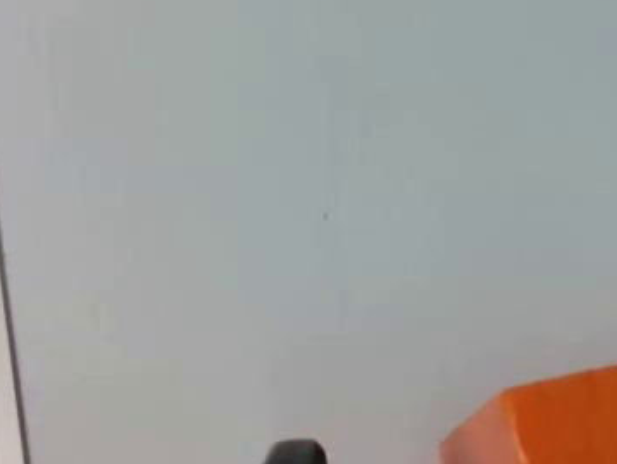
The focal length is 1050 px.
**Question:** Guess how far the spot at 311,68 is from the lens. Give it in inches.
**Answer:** 7.5 inches

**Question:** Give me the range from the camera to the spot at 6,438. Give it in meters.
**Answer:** 0.168 meters

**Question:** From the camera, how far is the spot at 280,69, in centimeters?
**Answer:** 19.0 centimeters

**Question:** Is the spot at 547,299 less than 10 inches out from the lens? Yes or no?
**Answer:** Yes

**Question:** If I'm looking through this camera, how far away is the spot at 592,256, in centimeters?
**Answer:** 18.1 centimeters

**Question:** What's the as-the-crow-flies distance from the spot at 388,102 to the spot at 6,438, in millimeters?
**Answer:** 85 millimeters

